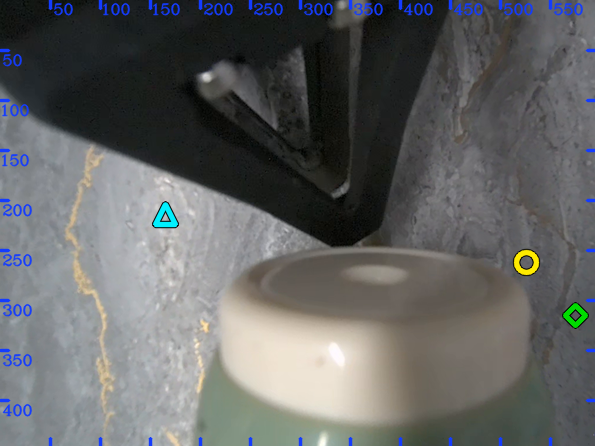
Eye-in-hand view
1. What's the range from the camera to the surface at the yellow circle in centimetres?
12.0 centimeters.
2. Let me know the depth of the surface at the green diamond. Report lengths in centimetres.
11.8 centimeters.
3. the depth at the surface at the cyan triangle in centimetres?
13.5 centimeters.
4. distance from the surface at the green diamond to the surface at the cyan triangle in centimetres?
13.9 centimeters.
